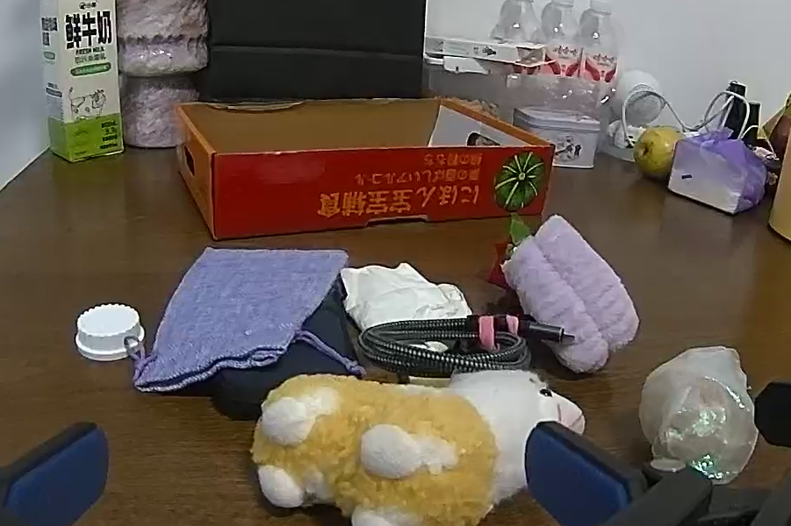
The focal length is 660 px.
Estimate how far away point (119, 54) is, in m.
0.726
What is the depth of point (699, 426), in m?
0.257
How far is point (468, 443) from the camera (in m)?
0.220
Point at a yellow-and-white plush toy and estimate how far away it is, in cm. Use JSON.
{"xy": [415, 463], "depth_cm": 21.1}
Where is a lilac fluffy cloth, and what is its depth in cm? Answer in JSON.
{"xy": [562, 280], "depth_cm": 36.4}
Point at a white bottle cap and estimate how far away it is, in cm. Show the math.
Location: (108, 332)
Endpoints: (76, 332), (144, 332)
Apparent size = 144 - 76 = 68 px
Physical size: about 4.0 cm
Distance = focal length * physical size / apparent size = 660 * 4.0 / 68 = 38.8 cm
